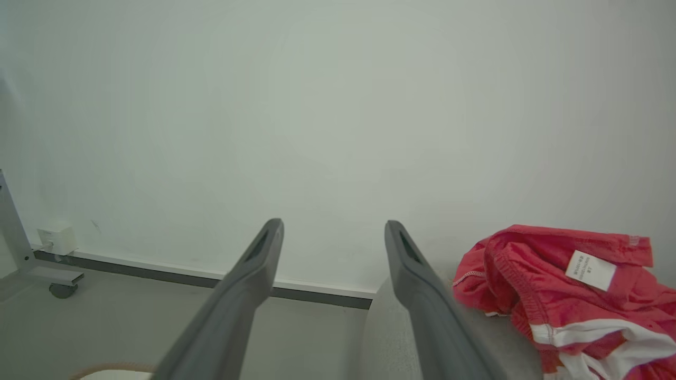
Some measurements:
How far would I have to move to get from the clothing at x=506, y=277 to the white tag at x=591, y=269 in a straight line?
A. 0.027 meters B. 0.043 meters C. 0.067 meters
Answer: C
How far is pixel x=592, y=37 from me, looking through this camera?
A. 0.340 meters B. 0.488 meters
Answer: B
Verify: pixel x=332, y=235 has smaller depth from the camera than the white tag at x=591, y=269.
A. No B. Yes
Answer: A
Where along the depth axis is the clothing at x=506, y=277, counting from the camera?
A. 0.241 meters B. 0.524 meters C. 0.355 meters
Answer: A
